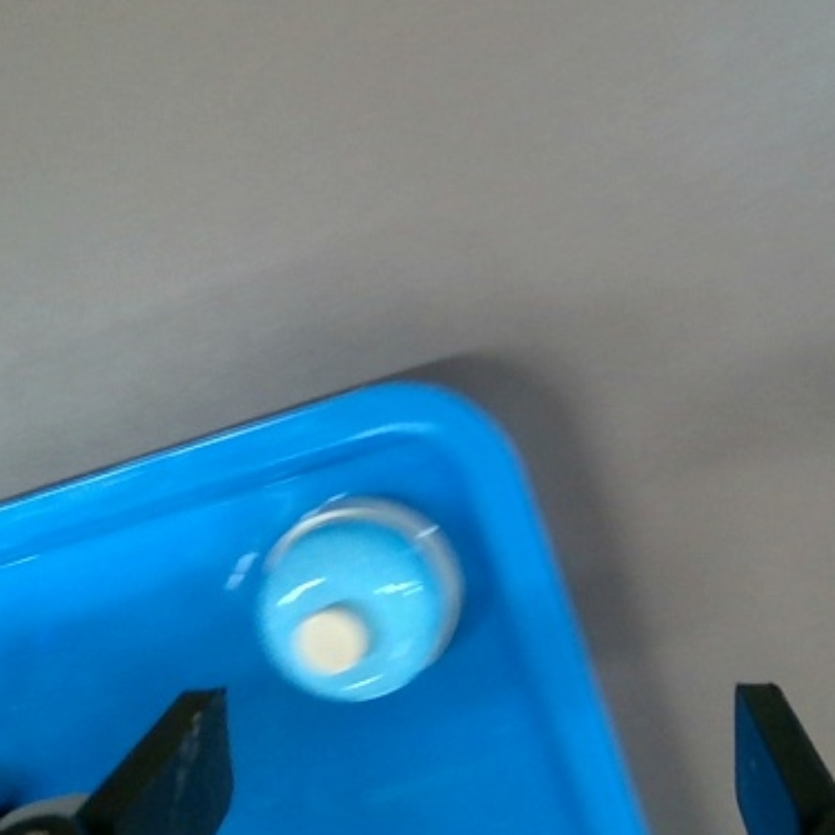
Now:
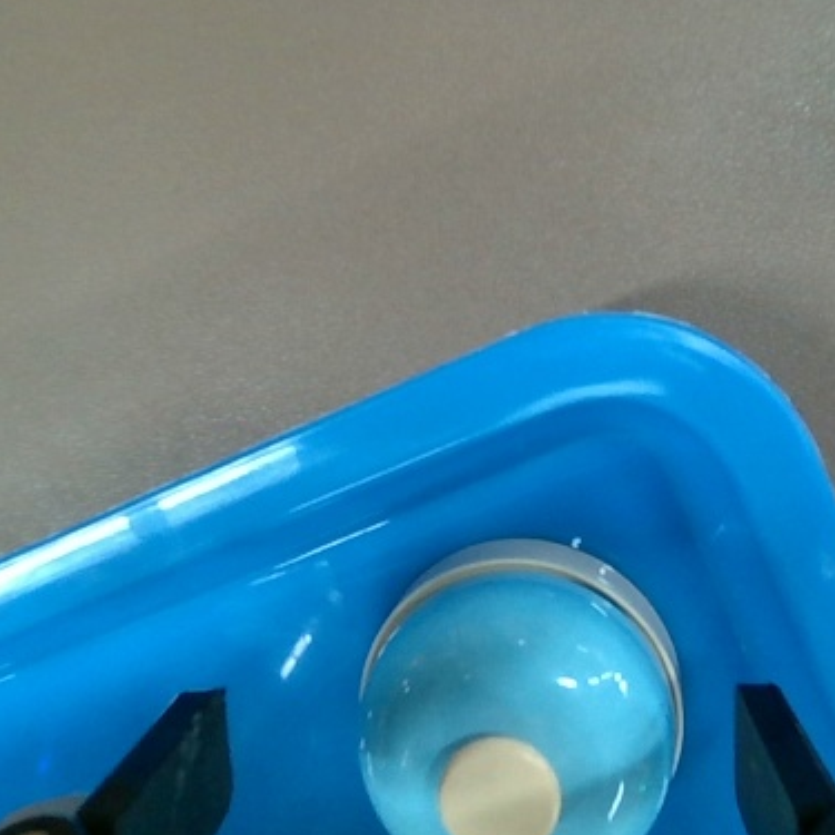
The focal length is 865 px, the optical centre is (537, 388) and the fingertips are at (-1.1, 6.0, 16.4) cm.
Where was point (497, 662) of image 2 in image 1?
[341, 572]
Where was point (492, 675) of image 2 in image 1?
[338, 579]
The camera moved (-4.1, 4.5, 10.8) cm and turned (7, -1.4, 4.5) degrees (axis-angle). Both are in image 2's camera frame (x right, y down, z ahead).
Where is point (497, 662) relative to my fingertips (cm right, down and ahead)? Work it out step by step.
Match in image 1: (341, 572)
Lens distortion: small
With the camera's turn undone = (341, 572) rotated by (-7, 1.4, -4.5) degrees = (376, 699)
Shift in x = 376 - 497 = -121 px
Pixels from centre = 376 - 537 = -161 px
Depth = (focal length * move right - pixels from centre * move ahead) / shift = (865 * (-4.1) - (-161) * 10.8) / (-121) = (-3546.5 - (-1738.8)) / (-121) = -1807.7 / (-121) = 14.9 cm
Right of the camera = (x - centre x) * depth / focal length = (497 - 537) * 14.9 / 865 = -0.7 cm
Down from the camera = (y - centre y) * depth / focal length = (662 - 388) * 14.9 / 865 = 4.7 cm
Offset = (right, down, depth) - fingertips = (-0.7, 4.7, 14.9) - (-1.1, 6.0, 16.4) = (0.4, -1.3, -1.5) cm
Between the fingers? maybe
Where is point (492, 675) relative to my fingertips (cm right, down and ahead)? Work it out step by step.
Match in image 1: (338, 579)
Lens distortion: small
With the camera's turn undone = (338, 579) rotated by (-7, 1.4, -4.5) degrees = (374, 707)
Shift in x = 374 - 492 = -118 px
Pixels from centre = 374 - 537 = -163 px
Depth = (focal length * move right - pixels from centre * move ahead) / shift = (865 * (-4.1) - (-163) * 10.8) / (-118) = (-3546.5 - (-1760.4)) / (-118) = -1786.1 / (-118) = 15.1 cm
Right of the camera = (x - centre x) * depth / focal length = (492 - 537) * 15.1 / 865 = -0.8 cm
Down from the camera = (y - centre y) * depth / focal length = (675 - 388) * 15.1 / 865 = 5.0 cm
Offset = (right, down, depth) - fingertips = (-0.8, 5.0, 15.1) - (-1.1, 6.0, 16.4) = (0.3, -1.0, -1.3) cm
Between the fingers? maybe
